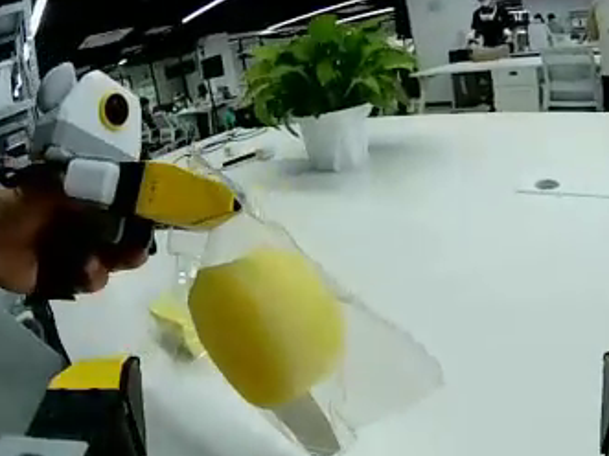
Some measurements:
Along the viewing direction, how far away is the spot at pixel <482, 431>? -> 0.210 m
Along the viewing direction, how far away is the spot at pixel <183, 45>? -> 5.646 m
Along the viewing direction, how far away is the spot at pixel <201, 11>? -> 5.320 m
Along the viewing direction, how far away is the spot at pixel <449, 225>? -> 0.481 m
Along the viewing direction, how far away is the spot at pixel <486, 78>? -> 3.074 m
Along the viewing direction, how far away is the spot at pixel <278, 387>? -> 0.146 m
